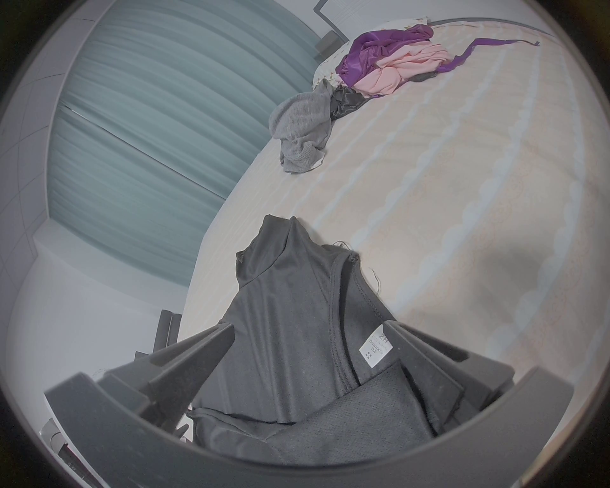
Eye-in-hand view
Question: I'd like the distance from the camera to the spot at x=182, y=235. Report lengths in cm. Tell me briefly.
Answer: Roughly 165.8 centimeters from the viewpoint.

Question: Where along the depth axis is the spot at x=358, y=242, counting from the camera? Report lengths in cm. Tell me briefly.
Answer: About 17.4 centimeters from the camera.

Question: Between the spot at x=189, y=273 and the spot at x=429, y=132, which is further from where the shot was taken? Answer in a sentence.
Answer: The spot at x=189, y=273 is the more distant one.

